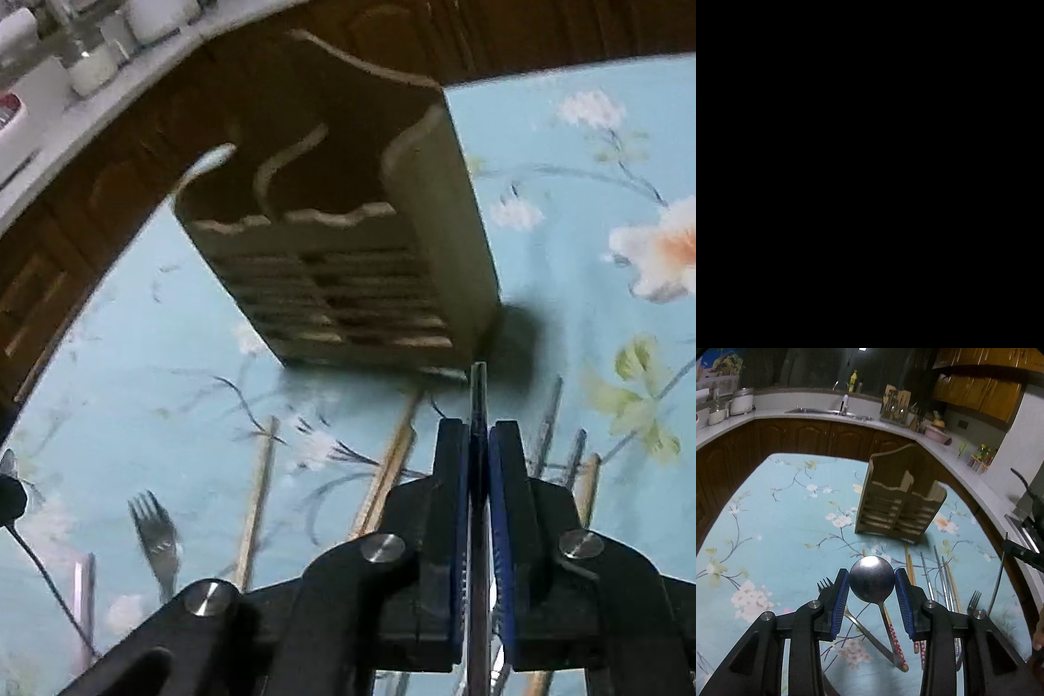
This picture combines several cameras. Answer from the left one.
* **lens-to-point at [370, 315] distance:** 11.8 in
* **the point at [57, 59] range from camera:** 61.0 in
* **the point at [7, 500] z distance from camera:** 8.1 in
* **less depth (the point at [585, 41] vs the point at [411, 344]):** the point at [411, 344]
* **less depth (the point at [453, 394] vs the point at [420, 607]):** the point at [420, 607]
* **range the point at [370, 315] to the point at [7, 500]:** 8.0 in
